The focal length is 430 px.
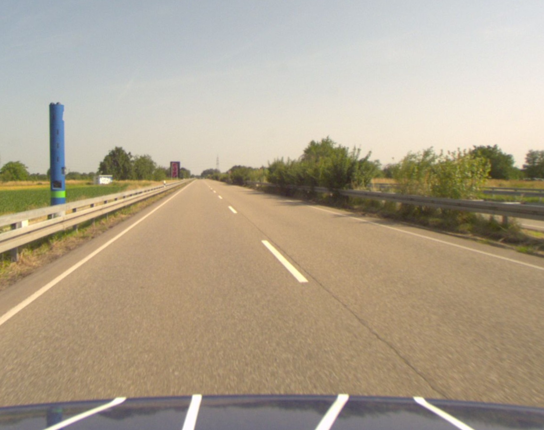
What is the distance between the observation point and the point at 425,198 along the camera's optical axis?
1471 cm

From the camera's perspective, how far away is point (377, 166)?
21412mm

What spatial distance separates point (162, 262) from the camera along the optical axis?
8.27 m

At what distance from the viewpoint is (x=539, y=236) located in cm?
1227

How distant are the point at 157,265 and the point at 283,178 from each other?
27.3m

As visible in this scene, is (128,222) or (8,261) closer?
(8,261)

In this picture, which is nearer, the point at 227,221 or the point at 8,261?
the point at 8,261

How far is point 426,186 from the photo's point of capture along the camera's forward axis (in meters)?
15.5

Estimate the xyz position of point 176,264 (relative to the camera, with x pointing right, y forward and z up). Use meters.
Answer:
(-1.87, 8.22, -0.95)

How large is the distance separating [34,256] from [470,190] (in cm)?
1142

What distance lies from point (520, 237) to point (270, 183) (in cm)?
3432

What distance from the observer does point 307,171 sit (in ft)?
95.7

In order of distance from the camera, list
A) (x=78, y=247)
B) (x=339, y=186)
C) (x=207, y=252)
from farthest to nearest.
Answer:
(x=339, y=186) > (x=78, y=247) > (x=207, y=252)

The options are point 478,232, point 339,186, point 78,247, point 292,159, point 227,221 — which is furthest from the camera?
point 292,159

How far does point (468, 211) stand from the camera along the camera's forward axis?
12.2m

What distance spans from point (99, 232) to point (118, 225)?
2238 millimetres

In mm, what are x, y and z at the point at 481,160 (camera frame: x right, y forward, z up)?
(5655, 13128, 1566)

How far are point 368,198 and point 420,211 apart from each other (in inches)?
142

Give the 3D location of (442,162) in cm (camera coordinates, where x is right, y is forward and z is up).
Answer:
(480, 1353, 156)

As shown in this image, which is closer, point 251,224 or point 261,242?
point 261,242

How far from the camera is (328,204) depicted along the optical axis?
24021 mm

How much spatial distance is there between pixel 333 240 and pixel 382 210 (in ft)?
24.8

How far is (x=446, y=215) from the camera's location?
13.9 m
